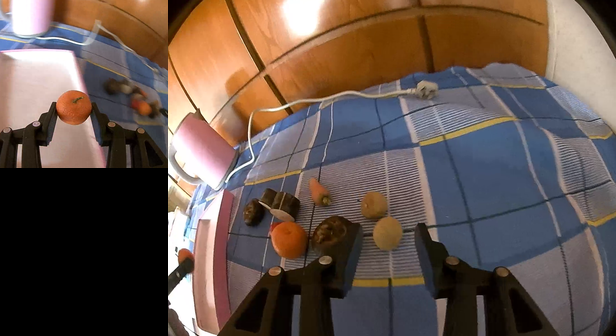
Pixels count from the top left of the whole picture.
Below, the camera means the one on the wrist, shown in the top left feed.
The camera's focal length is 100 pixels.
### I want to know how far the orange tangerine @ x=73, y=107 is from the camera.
It's roughly 9.6 cm from the lens.

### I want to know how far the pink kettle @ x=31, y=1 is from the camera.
It's roughly 19.9 cm from the lens.

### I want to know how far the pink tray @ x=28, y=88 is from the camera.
It's roughly 18.7 cm from the lens.

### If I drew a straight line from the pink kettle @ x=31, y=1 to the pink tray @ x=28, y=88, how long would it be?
roughly 23.2 cm

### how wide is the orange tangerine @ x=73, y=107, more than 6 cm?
No.

